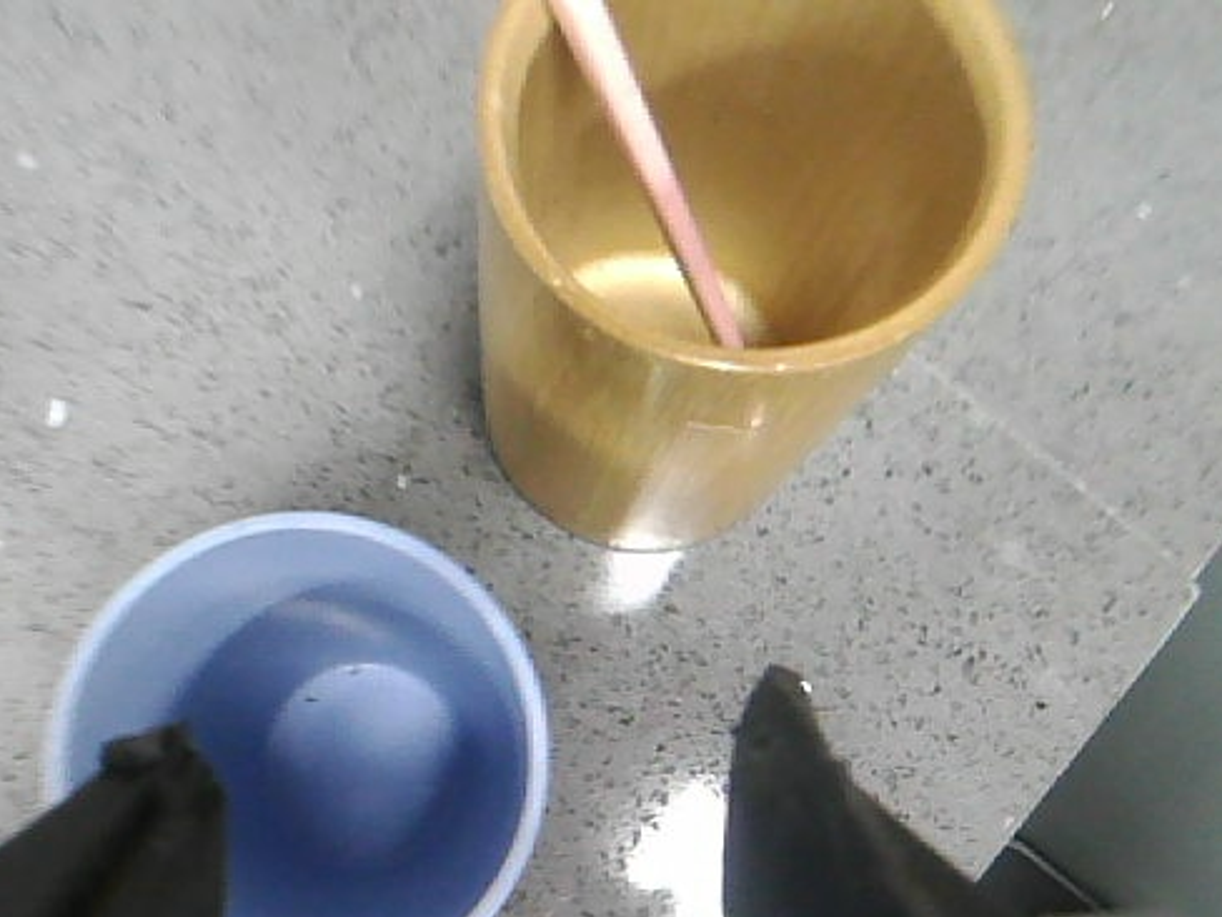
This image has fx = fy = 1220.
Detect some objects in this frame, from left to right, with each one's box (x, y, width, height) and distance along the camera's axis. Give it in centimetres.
- gold metal cup: [478, 0, 554, 551], 22.7 cm
- pink straw: [548, 0, 196, 348], 21.4 cm

